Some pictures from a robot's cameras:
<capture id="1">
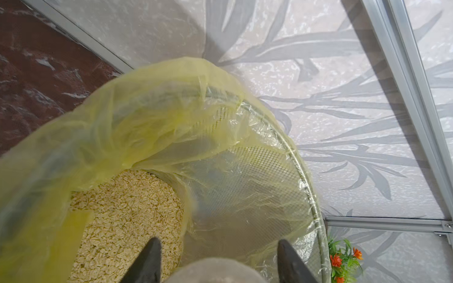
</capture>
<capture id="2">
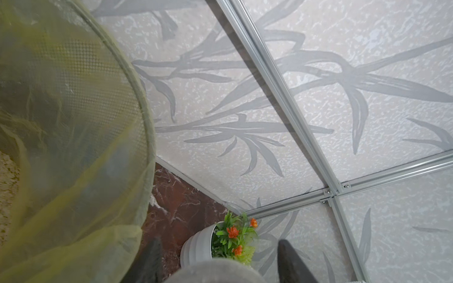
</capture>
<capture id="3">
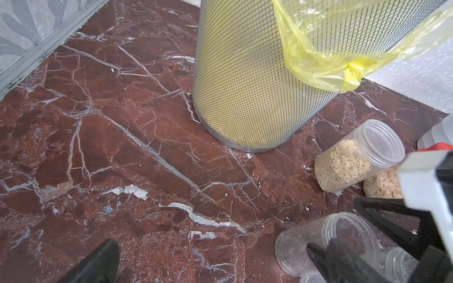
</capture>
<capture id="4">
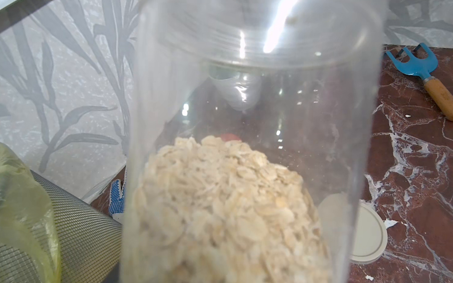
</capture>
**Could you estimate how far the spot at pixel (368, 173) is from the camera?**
35.1 cm.

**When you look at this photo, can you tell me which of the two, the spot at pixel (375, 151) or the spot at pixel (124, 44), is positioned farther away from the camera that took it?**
The spot at pixel (124, 44).

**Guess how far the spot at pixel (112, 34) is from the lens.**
48.3 cm.

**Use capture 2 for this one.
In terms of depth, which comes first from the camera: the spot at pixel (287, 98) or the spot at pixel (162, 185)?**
The spot at pixel (287, 98).

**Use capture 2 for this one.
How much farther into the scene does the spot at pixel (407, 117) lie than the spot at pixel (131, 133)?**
31.0 cm.

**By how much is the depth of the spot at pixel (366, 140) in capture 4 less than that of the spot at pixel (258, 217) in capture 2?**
48.3 cm.

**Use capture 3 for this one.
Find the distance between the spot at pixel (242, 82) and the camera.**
24.3 cm.

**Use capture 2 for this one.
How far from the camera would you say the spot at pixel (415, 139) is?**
57.2 cm.

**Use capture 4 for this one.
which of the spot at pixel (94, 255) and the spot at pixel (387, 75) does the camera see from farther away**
The spot at pixel (387, 75).

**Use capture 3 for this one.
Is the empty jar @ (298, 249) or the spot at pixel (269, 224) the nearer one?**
The empty jar @ (298, 249).

